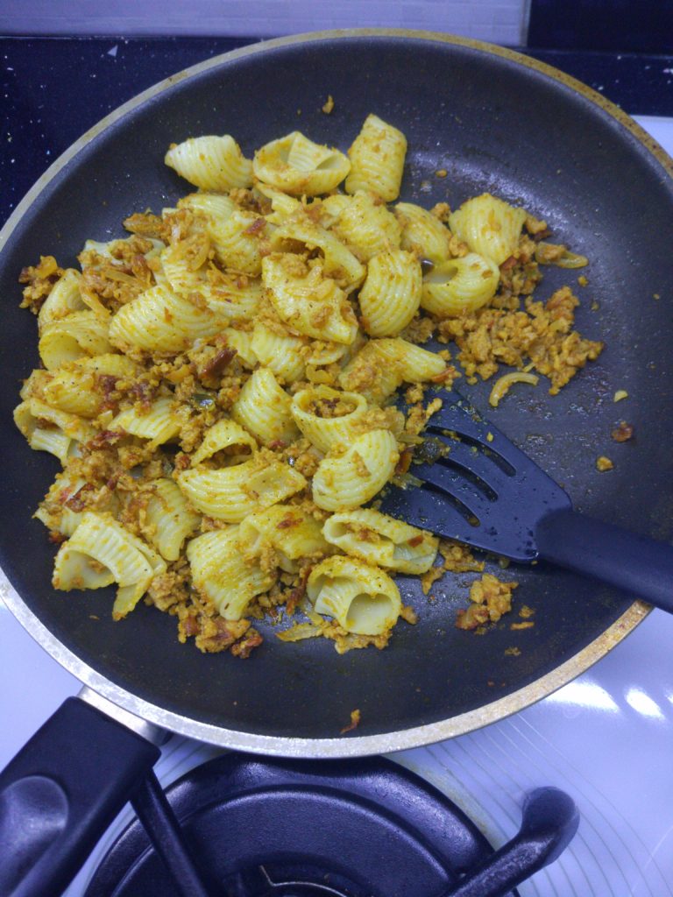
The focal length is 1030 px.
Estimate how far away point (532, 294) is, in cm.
39.4
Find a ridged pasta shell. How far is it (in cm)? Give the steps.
Location: (300, 165)
Endpoints: (253, 159), (348, 172)
Span in pixels = √((348 − 253)² + (172 − 159)²) = 96 px
Physical span ≈ 3.7 cm
Distance = focal length × physical span / span in pixels = 1030 × 3.7 / 96 = 39.7 cm
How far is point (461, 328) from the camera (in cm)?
38.1
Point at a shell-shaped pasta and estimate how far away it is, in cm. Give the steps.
Location: (239, 488)
Endpoints: (185, 494), (305, 482)
Span in pixels = √((305 − 185)² + (494 − 482)²) = 121 px
Physical span ≈ 4.1 cm
Distance = focal length × physical span / span in pixels = 1030 × 4.1 / 121 = 34.9 cm
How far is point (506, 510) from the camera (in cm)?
34.5
